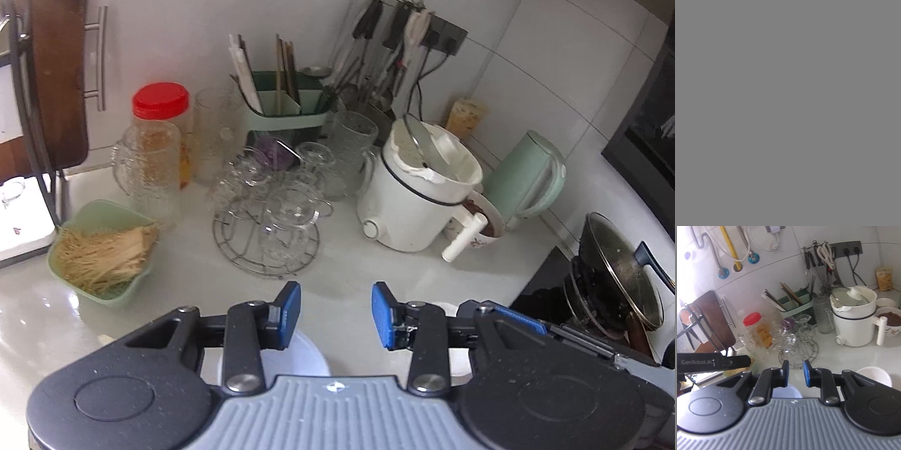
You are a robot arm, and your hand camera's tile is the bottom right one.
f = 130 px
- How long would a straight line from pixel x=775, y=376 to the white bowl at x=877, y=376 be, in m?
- 0.337 metres
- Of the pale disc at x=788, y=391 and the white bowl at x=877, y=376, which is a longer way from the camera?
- The pale disc
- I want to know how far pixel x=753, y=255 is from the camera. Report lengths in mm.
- 462 millimetres
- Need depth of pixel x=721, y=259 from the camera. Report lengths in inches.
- 17.0 inches
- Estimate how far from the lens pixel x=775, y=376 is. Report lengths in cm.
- 9.6 centimetres
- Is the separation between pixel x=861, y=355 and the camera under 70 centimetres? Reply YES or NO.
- YES
